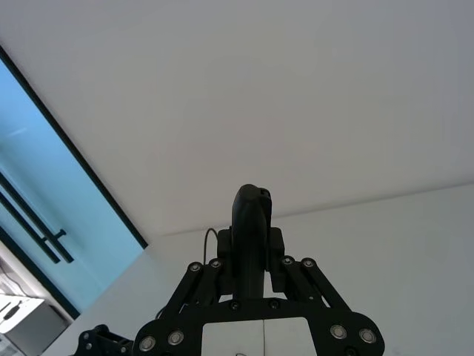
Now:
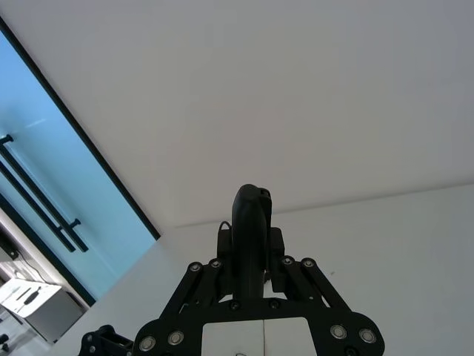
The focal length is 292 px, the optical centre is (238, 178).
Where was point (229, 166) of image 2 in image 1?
[216, 175]
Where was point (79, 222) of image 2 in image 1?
[64, 233]
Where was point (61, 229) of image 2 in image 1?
[46, 240]
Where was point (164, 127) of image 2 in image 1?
[151, 137]
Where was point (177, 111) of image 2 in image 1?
[164, 122]
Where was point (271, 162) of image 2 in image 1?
[256, 170]
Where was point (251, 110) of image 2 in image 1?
[236, 121]
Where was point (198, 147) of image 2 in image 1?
[186, 157]
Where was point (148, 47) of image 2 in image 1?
[136, 60]
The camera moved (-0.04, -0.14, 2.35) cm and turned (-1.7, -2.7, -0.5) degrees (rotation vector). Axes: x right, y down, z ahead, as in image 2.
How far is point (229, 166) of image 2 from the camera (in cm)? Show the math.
Same point in image 1: (216, 175)
Lens distortion: small
Without the rotation = (216, 175) rotated by (1.7, 2.7, 0.5) degrees = (230, 166)
Disparity in x = 230 - 229 = 1 px, too small to triangulate
Estimated depth ≈ 66.7 cm
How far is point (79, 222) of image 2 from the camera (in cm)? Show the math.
Same point in image 1: (64, 233)
Lens distortion: small
Without the rotation = (64, 233) rotated by (1.7, 2.7, 0.5) degrees = (83, 221)
Disparity in x = 83 - 79 = 4 px, too small to triangulate
Estimated depth ≈ 115.4 cm
